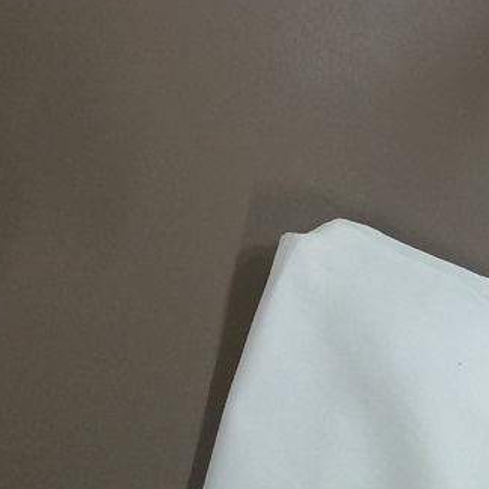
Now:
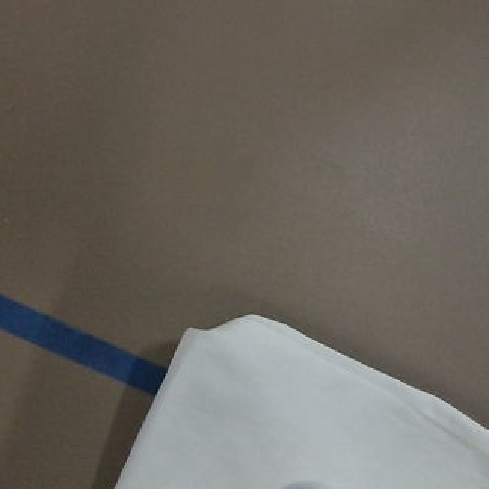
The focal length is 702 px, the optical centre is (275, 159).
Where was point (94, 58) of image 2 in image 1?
[107, 293]
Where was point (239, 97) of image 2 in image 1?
[260, 298]
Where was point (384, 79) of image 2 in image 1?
[403, 239]
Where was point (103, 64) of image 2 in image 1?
[118, 297]
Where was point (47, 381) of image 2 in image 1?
out of view
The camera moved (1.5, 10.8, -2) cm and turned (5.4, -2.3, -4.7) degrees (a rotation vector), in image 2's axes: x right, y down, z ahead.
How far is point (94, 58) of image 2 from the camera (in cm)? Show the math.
Same point in image 1: (107, 293)
Lens distortion: small
Corrected for the turn = (107, 293) rotated by (-5.4, 2.3, 4.7) degrees = (120, 348)
Disparity in y = 348 - 58 = 290 px
Pixels from centre = 348 - 159 = 189 px
Depth = (focal length * move down - pixels from centre * move ahead) / disparity = (702 * 10.8 - 189 * (-2)) / 290 = (7581.6 - (-378)) / 290 = 7959.6 / 290 = 27.4 cm
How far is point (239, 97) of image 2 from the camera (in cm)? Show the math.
Same point in image 1: (260, 298)
Lens distortion: small
Corrected for the turn = (260, 298) rotated by (-5.4, 2.3, 4.7) degrees = (274, 368)
Disparity in y = 368 - 97 = 271 px
Pixels from centre = 368 - 159 = 209 px
Depth = (focal length * move down - pixels from centre * move ahead) / disparity = (702 * 10.8 - 209 * (-2)) / 271 = (7581.6 - (-418)) / 271 = 7999.6 / 271 = 29.5 cm
